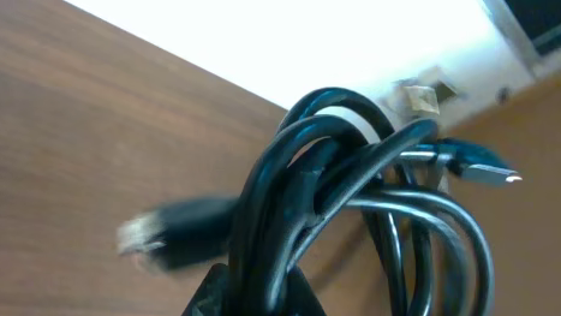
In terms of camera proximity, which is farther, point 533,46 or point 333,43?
point 533,46

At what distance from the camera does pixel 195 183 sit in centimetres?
52.2

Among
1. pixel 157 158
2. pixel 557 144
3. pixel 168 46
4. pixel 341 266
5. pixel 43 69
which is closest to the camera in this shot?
pixel 43 69

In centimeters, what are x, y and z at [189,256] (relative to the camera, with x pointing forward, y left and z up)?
(10.9, 2.6, -2.8)

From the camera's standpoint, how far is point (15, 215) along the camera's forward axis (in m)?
0.347

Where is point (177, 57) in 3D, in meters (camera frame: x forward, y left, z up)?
(0.609, 0.164, 0.160)

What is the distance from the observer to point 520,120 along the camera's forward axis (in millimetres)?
843

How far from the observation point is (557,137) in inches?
31.04

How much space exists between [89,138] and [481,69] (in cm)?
70.4

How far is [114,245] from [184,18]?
32.9 cm

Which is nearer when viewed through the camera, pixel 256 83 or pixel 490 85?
pixel 256 83

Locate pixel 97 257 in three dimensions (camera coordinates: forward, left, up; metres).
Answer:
(0.386, 0.184, -0.100)

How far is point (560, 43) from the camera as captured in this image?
0.825 m

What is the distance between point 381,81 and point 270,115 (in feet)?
0.724

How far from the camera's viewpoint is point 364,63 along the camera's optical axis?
694mm

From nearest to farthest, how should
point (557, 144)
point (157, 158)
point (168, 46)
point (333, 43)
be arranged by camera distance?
point (157, 158), point (168, 46), point (333, 43), point (557, 144)

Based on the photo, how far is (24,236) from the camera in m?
0.346

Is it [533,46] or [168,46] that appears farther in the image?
[533,46]

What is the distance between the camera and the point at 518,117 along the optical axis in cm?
84.9

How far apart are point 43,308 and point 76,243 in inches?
2.54

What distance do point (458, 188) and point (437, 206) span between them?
2.795 feet

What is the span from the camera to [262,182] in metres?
0.092

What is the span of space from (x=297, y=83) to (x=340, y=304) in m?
0.386
